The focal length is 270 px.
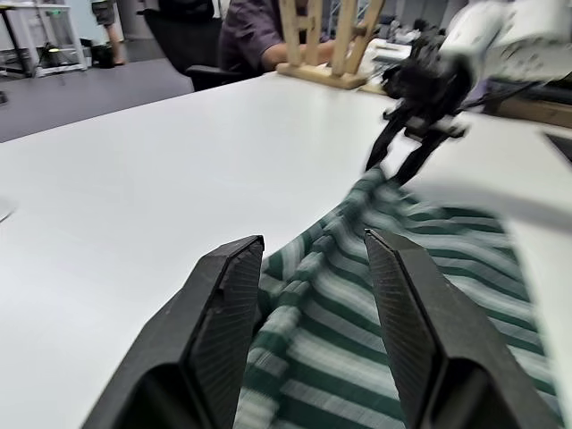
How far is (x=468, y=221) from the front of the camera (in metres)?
0.29

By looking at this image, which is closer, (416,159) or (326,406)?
(326,406)

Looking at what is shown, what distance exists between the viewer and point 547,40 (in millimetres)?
265

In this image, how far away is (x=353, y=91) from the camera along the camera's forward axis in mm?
763

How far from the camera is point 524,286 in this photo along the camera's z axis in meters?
0.23

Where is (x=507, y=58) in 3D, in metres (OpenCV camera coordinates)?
(0.232, -0.189, 0.293)

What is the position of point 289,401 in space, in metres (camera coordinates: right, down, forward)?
(-0.003, 0.092, 0.147)

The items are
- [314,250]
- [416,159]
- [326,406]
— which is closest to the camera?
[326,406]

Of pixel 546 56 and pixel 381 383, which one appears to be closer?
pixel 381 383

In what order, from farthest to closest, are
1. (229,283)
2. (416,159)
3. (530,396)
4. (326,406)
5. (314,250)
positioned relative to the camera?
(416,159) → (314,250) → (326,406) → (229,283) → (530,396)

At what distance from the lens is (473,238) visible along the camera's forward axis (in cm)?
27.0

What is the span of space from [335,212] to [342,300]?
99 millimetres

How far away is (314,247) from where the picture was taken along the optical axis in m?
0.23

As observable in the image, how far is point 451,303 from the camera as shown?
5.9 cm

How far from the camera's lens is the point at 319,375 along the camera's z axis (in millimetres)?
159

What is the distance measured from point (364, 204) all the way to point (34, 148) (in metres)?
0.43

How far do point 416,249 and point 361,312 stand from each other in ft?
0.43

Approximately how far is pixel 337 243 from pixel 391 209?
10.3 centimetres

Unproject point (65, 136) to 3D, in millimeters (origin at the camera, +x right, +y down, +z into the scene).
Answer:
(-332, -138, 391)

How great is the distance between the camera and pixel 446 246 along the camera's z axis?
0.26 meters

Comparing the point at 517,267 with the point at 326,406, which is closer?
the point at 326,406

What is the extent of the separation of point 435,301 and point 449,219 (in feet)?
0.90

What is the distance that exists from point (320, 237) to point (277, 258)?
0.158ft
